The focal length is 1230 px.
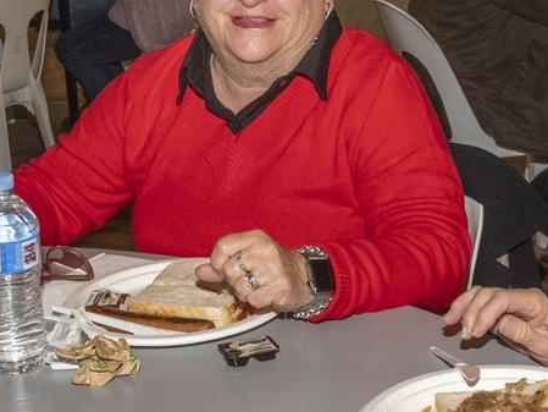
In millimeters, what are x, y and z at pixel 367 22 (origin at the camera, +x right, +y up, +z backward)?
(581, 1130, -7534)

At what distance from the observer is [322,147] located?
6.31 ft

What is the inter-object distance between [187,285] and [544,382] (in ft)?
1.64

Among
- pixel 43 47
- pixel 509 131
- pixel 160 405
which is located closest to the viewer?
pixel 160 405

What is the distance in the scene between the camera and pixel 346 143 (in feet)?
6.29

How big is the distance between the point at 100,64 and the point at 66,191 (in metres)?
3.19

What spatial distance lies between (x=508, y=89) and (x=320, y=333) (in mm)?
2299

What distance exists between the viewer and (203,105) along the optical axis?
6.61 ft

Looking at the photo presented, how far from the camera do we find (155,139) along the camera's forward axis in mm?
2051

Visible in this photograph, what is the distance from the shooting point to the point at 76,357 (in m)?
1.47

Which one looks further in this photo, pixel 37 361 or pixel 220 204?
pixel 220 204

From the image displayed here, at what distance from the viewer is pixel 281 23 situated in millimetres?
1952

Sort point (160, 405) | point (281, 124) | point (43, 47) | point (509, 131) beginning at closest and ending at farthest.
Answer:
point (160, 405), point (281, 124), point (509, 131), point (43, 47)

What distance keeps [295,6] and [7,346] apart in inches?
29.7

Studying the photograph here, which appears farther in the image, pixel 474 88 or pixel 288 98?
pixel 474 88

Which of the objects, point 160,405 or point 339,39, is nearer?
point 160,405

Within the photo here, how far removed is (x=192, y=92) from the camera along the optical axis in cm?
203

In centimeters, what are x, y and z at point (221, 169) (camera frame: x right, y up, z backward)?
(-8, 6, -198)

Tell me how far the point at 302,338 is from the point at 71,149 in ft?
2.41

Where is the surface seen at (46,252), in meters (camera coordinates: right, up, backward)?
(-0.33, -0.07, -1.80)

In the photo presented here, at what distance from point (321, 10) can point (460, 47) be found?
1.79 meters

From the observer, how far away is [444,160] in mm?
1911

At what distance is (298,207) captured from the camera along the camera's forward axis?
6.39ft
